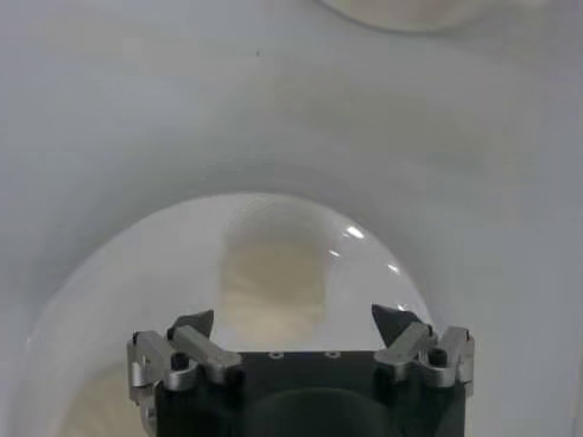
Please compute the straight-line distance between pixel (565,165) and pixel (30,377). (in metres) 0.475 metres.
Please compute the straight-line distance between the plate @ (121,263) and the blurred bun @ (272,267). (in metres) 0.108 metres.
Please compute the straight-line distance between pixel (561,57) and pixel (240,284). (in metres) 0.364 metres.
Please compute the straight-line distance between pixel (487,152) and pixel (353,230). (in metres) 0.152 metres.
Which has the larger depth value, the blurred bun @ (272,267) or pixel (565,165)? Pixel (565,165).
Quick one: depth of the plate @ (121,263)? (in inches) 10.4 inches.
